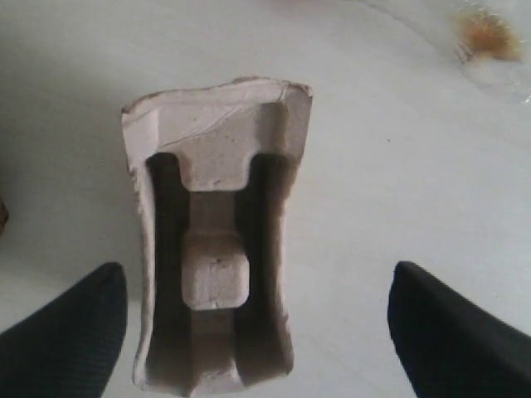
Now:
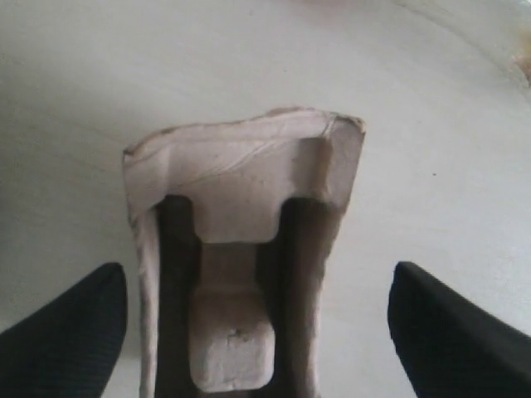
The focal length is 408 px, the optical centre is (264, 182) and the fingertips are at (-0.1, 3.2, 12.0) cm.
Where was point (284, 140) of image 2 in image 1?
[249, 105]
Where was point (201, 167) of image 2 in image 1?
[183, 127]
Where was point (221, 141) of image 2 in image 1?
[198, 105]
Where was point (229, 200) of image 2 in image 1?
[208, 155]
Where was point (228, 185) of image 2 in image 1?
[206, 143]
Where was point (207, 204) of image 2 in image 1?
[190, 159]
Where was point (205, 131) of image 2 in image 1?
[183, 96]
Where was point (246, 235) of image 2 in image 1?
[223, 184]
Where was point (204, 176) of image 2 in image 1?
[186, 135]
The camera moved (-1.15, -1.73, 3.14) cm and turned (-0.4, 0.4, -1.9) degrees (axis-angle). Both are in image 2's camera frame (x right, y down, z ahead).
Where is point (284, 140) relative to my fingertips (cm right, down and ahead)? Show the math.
Match in image 1: (249, 105)
Lens distortion: small
With the camera's turn undone = (249, 105) rotated by (0.4, -0.4, 1.9) degrees = (249, 102)
Parallax in y = 102 - 140 = -38 px
Pixels from centre = 102 - 182 = -80 px
Depth = (focal length · move down - pixels from centre · move ahead) / parallax = (408 · (-1.73) - (-80) · 3.14) / (-38) = (-705.84 - (-251.2)) / (-38) = -454.64 / (-38) = 12.0 cm
Right of the camera = (x - centre x) · depth / focal length = (284 - 264) · 12.0 / 408 = 0.6 cm
Down from the camera = (y - centre y) · depth / focal length = (140 - 182) · 12.0 / 408 = -1.2 cm
Offset = (right, down, depth) - fingertips = (0.6, -1.2, 12.0) - (-0.1, 3.2, 12.0) = (0.7, -4.4, 0.0) cm
Is that point where the fingertips would close? no
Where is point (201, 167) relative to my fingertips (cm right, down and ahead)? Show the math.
Match in image 1: (183, 127)
Lens distortion: small
With the camera's turn undone = (183, 127) rotated by (0.4, -0.4, 1.9) degrees = (182, 121)
Parallax in y = 121 - 167 = -46 px
Pixels from centre = 121 - 182 = -61 px
Depth = (focal length · move down - pixels from centre · move ahead) / parallax = (408 · (-1.73) - (-61) · 3.14) / (-46) = (-705.84 - (-191.54)) / (-46) = -514.3 / (-46) = 11.2 cm
Right of the camera = (x - centre x) · depth / focal length = (201 - 264) · 11.2 / 408 = -1.7 cm
Down from the camera = (y - centre y) · depth / focal length = (167 - 182) · 11.2 / 408 = -0.4 cm
Offset = (right, down, depth) - fingertips = (-1.7, -0.4, 11.2) - (-0.1, 3.2, 12.0) = (-1.6, -3.6, -0.8) cm
Is that point where the fingertips would close? no
